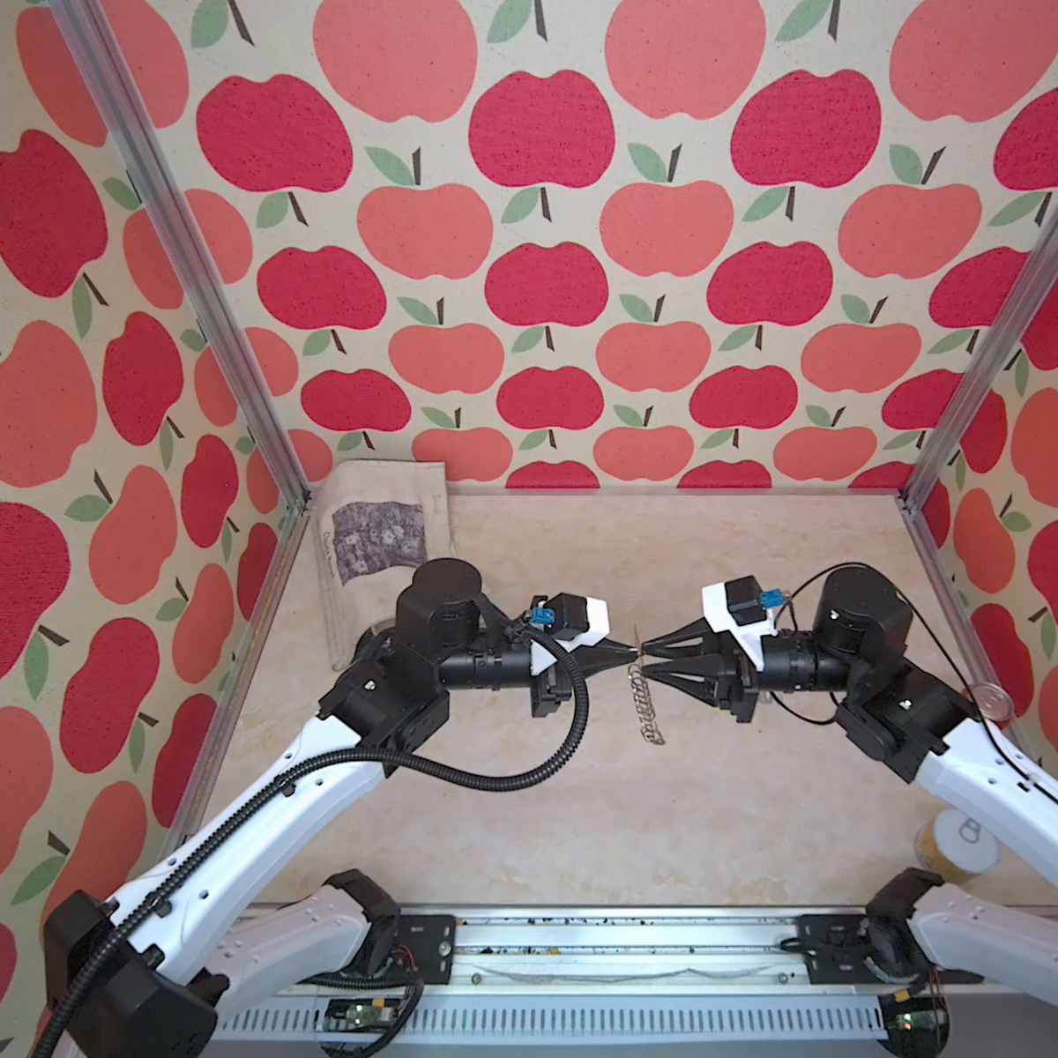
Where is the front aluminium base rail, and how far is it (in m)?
(472, 984), 0.734 m
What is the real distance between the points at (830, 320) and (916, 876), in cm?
77.9
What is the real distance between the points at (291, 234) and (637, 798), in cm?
92.4
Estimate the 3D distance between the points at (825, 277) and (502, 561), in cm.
68.4
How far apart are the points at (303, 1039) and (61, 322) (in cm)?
82.5
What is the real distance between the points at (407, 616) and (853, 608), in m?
0.359
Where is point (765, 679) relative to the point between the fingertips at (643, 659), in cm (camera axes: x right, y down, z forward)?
10.7, 1.2, -3.7
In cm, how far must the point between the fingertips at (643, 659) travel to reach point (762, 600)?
14.2
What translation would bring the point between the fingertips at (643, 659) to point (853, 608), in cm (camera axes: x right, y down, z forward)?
15.9, -5.7, -10.1
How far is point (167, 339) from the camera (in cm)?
90.4
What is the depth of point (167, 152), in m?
0.835
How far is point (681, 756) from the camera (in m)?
0.910
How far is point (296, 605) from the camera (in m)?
1.084
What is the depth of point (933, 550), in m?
1.205
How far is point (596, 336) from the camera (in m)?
1.049
